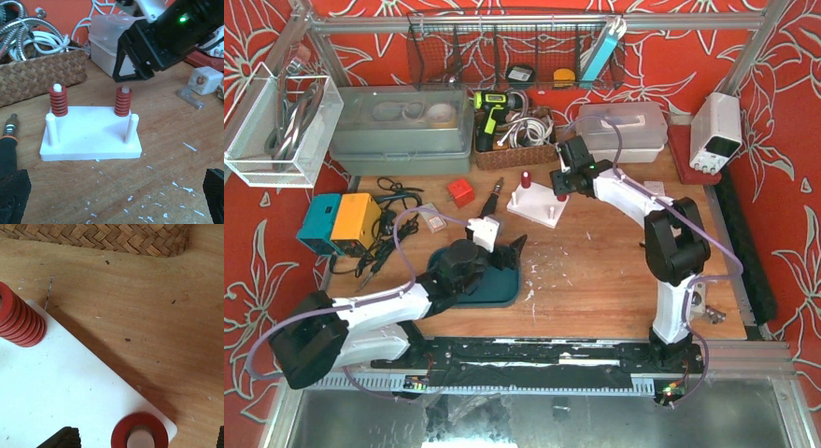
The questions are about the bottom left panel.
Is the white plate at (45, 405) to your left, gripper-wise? yes
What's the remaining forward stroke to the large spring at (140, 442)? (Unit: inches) 0.6
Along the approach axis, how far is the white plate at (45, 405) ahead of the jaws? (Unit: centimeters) 6.8
